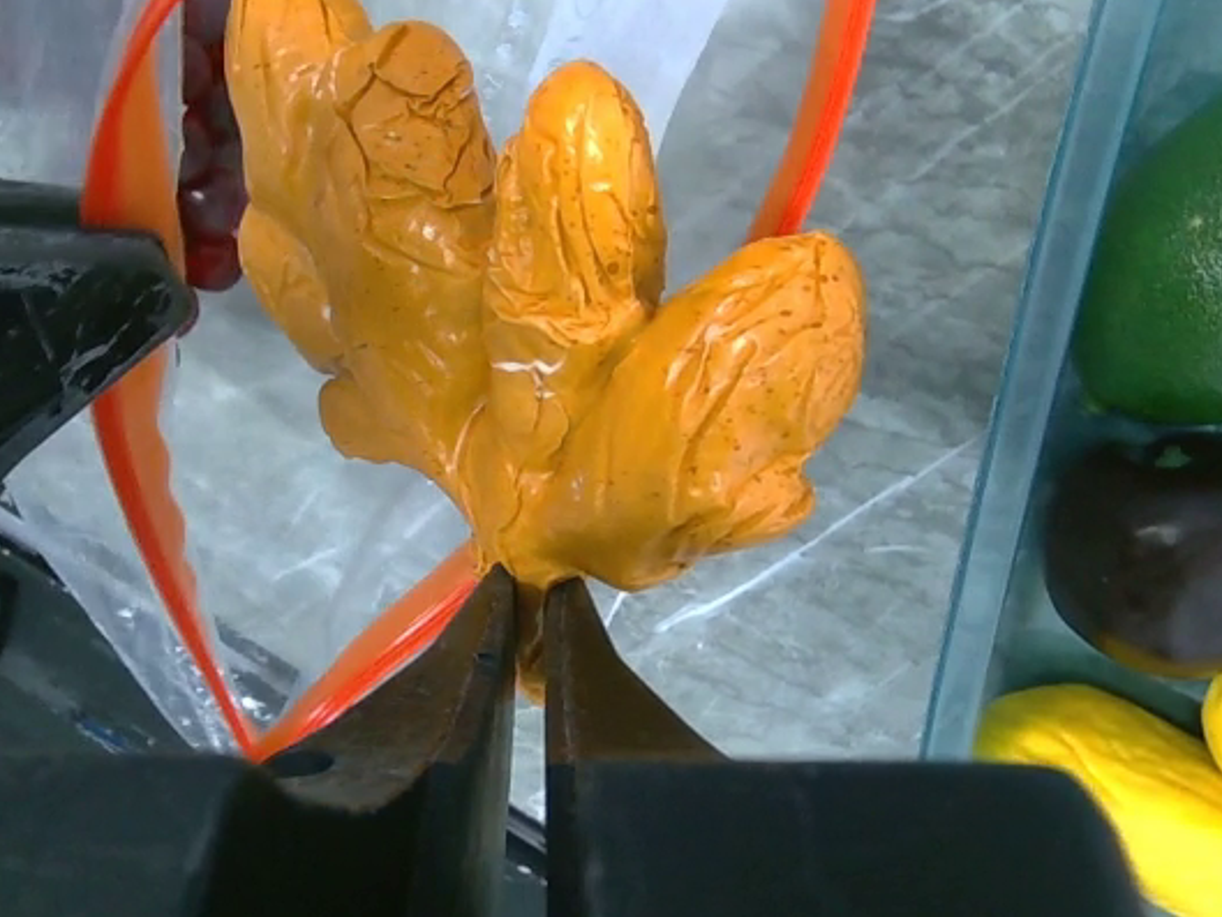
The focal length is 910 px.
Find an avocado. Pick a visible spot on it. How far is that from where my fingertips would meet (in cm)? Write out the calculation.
Where the fingertips would meet: at (532, 595), depth ≈ 14.9 cm
Avocado: at (1165, 532), depth ≈ 21.7 cm
Forward = object depth - fingertip depth = 21.7 - 14.9 = 6.8 cm
Right of the fingertips ≈ 15.0 cm
Down from the fingertips ≈ -0.6 cm
Distance = sqrt(forward^2 + right^2 + down^2) = sqrt(6.8^2 + 15.0^2 + (-0.6)^2) = 16.5 cm
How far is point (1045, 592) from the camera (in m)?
0.278
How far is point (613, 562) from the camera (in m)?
0.121
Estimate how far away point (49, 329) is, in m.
0.102
